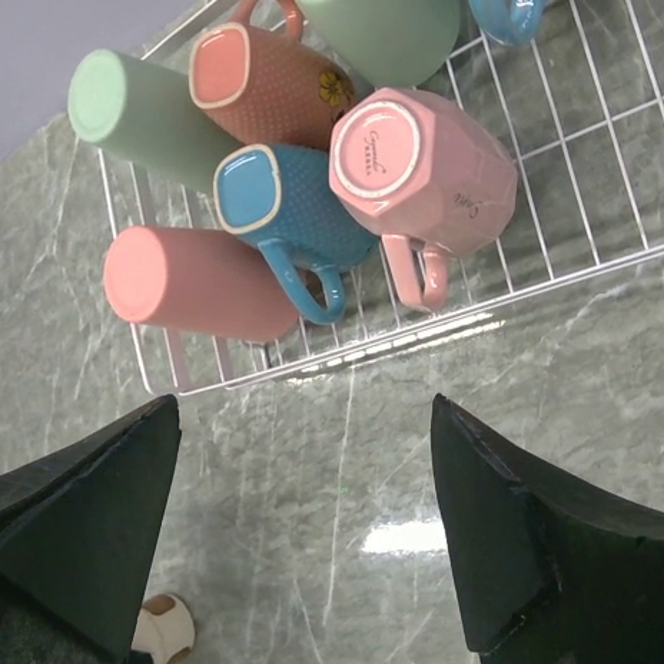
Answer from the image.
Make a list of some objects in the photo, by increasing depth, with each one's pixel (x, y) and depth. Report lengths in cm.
- pink mug: [420, 173]; 26.6 cm
- blue mug: [278, 199]; 31.9 cm
- pink mug: [256, 85]; 33.5 cm
- green cup: [402, 43]; 33.9 cm
- pink cup: [205, 281]; 35.4 cm
- green cup: [133, 109]; 35.7 cm

